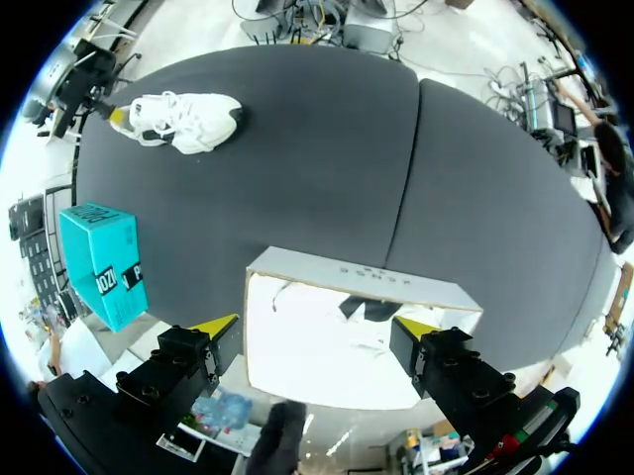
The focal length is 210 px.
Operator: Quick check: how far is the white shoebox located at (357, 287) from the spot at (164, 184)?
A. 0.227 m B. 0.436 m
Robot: B
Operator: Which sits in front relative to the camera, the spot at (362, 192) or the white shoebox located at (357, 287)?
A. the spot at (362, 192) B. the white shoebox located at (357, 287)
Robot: B
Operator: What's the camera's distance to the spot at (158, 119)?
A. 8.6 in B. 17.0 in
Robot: A
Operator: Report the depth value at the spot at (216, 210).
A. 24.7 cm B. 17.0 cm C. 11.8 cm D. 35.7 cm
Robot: D
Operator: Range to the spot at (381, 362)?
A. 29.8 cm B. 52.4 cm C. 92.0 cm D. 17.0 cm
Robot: A
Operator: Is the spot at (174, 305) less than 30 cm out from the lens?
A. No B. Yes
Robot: A
